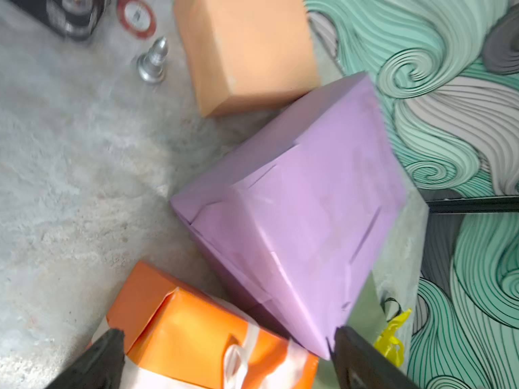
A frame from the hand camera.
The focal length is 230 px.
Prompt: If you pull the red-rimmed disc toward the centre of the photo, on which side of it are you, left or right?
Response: Right.

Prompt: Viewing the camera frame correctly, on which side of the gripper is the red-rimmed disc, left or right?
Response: Left.

